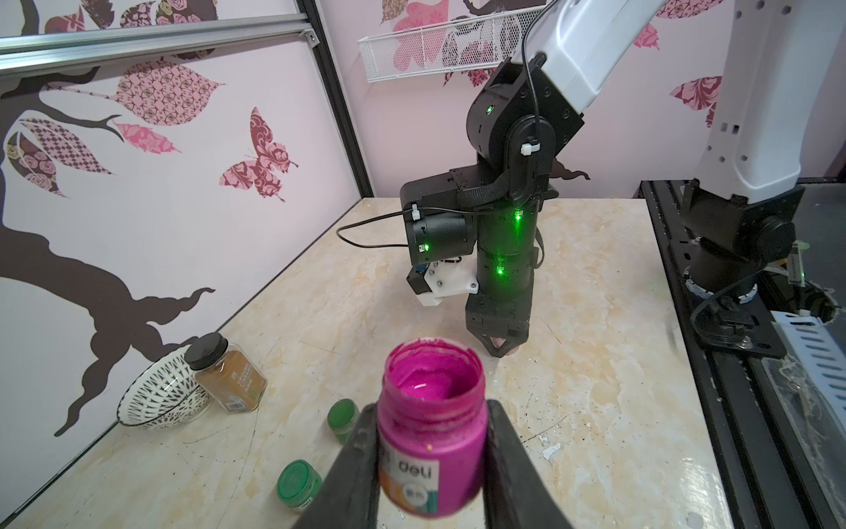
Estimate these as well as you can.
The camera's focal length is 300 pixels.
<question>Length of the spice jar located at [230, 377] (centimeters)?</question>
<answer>11.1</answer>
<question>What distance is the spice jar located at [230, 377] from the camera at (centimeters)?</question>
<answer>36.4</answer>
